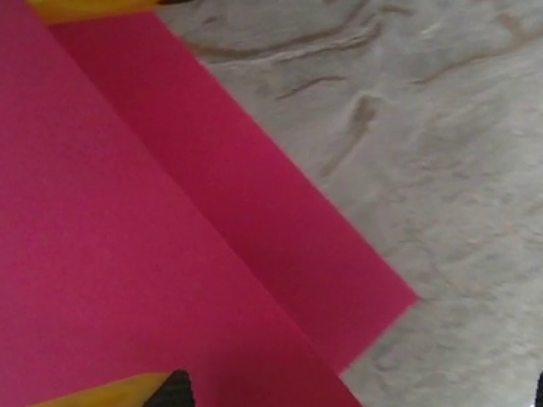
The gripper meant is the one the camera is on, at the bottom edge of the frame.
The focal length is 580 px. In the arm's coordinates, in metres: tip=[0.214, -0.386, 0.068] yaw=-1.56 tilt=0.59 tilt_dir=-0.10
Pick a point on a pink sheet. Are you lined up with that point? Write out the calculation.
Pink sheet: at (25, 206)
Where the gripper would land: (364, 403)
Gap right in the picture ~ -0.061 m
Gap up in the picture ~ 0.033 m
Picture right, in the arm's axes = (cos(yaw), sin(yaw)) = (cos(-1.56), sin(-1.56)) = (0.011, -1.000)
Picture up, in the arm's axes = (-sin(yaw), cos(yaw)) = (1.000, 0.011)
Move = gap right * picture right + gap up * picture up = -0.061 * (0.011, -1.000) + 0.033 * (1.000, 0.011) = (0.032, 0.061) m
New position = tip + move = (0.214, -0.386) + (0.032, 0.061) = (0.246, -0.325) m
Length of the move = sqrt(0.032**2 + 0.061**2) = 0.069 m
Lined up (within 0.02 m)? 0.069 >= 0.02, so no
